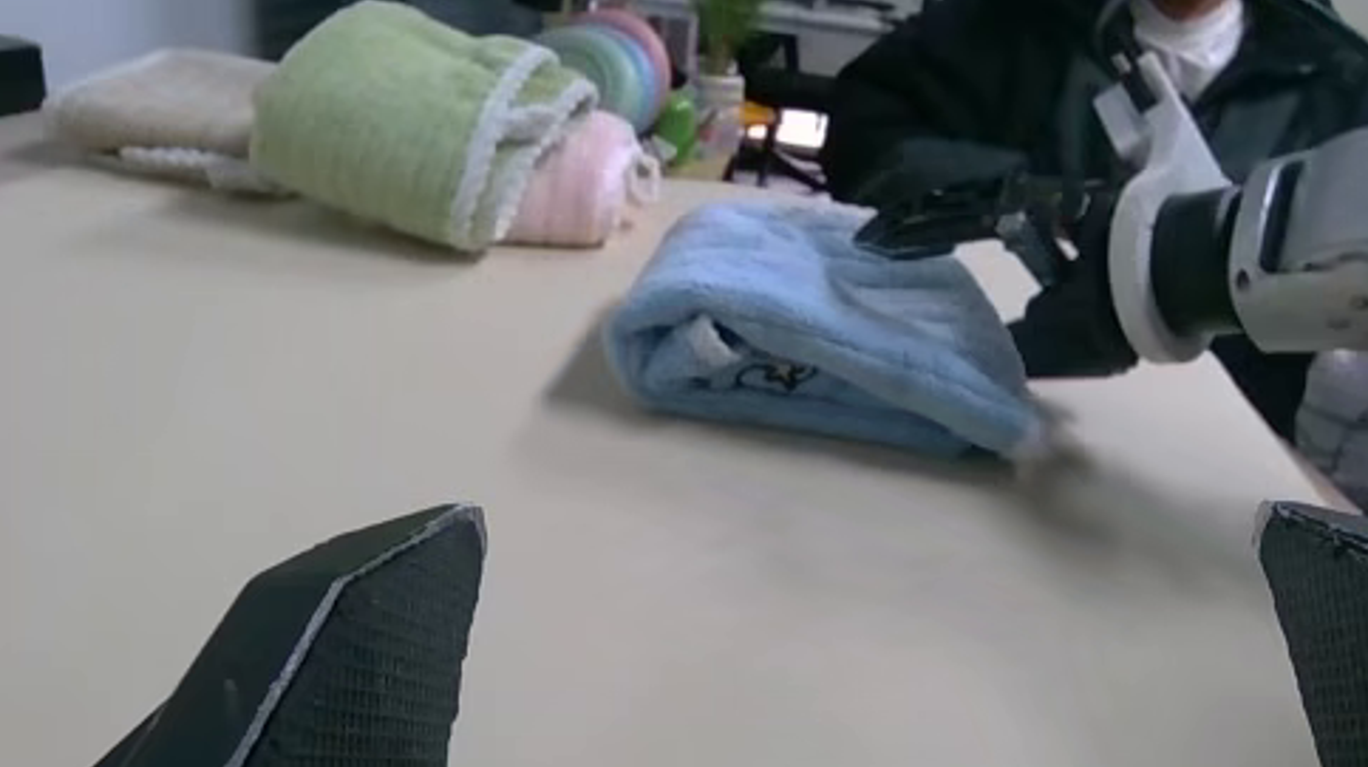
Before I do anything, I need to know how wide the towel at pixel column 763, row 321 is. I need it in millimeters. 137 mm.
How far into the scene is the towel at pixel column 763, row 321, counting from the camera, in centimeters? 37.3 cm.
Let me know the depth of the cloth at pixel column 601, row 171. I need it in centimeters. 57.0 cm.
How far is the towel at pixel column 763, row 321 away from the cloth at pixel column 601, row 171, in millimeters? 235 mm.
